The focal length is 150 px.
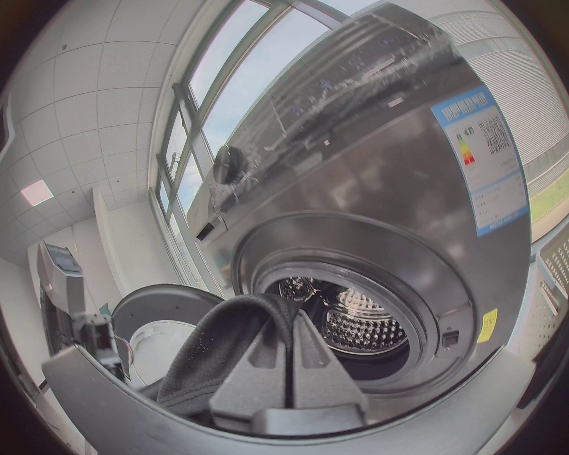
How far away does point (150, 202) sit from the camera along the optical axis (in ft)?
10.023

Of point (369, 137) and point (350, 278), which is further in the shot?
point (350, 278)

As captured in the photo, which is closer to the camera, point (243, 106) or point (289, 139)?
point (289, 139)

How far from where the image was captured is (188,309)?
0.945 feet

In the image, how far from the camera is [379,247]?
0.444 feet

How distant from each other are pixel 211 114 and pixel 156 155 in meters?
2.001

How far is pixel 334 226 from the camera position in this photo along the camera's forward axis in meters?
0.156

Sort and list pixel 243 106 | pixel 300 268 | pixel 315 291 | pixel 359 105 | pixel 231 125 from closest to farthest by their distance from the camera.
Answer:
pixel 359 105 → pixel 300 268 → pixel 315 291 → pixel 243 106 → pixel 231 125

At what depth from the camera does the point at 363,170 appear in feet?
0.386

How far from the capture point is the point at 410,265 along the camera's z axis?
121mm

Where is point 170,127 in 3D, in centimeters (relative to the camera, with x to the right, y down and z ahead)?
(-179.8, -156.5, 180.5)

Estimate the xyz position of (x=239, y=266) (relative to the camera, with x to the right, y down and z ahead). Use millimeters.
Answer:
(-91, 79, 300)

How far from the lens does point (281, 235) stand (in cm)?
20.7

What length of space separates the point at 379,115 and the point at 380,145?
0.081 feet

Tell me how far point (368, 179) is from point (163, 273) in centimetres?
408.9

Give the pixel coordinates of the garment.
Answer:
(218, 343)

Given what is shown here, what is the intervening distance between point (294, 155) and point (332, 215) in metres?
0.071

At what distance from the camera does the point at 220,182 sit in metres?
0.211
